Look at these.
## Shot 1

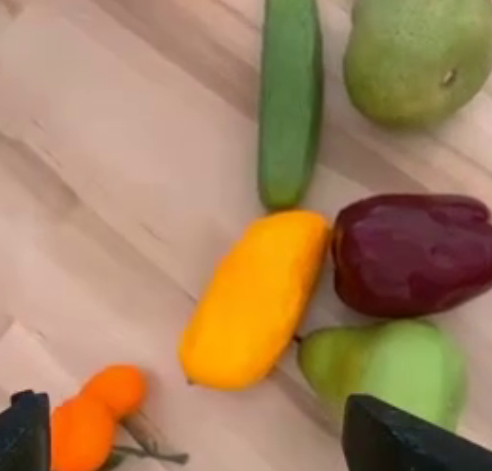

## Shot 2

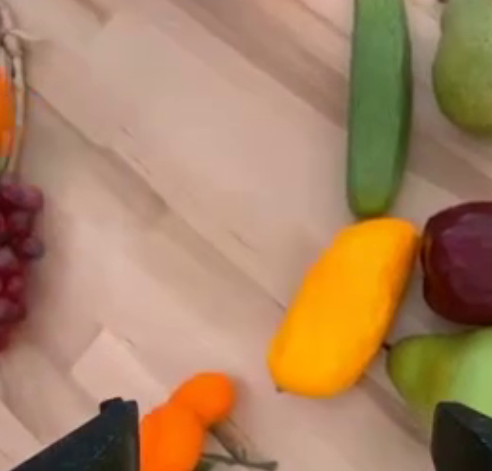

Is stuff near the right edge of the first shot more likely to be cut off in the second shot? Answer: yes
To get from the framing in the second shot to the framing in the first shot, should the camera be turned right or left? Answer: right
